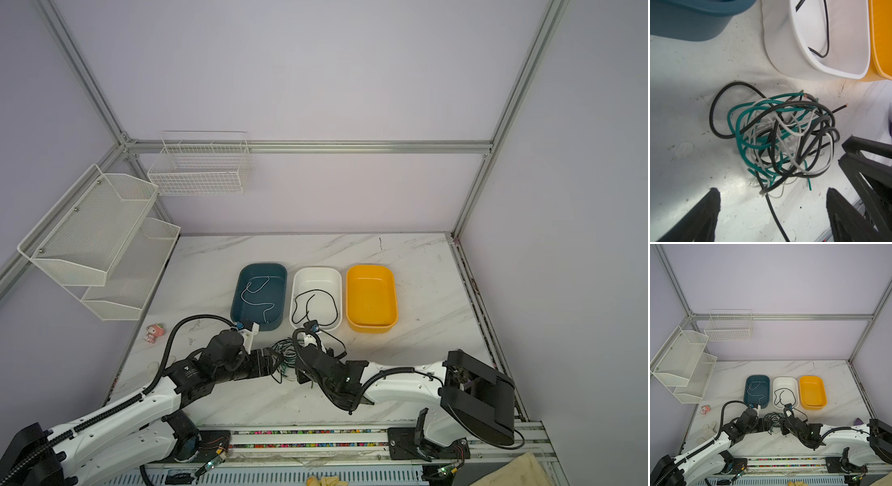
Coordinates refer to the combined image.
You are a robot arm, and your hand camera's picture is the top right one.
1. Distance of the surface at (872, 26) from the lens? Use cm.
20.6 cm
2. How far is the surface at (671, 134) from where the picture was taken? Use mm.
119 mm
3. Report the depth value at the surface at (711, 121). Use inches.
5.3 in
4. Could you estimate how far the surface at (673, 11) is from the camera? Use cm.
7.6 cm
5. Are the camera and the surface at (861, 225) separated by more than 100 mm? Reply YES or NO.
NO
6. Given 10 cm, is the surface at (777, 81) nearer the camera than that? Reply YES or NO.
NO
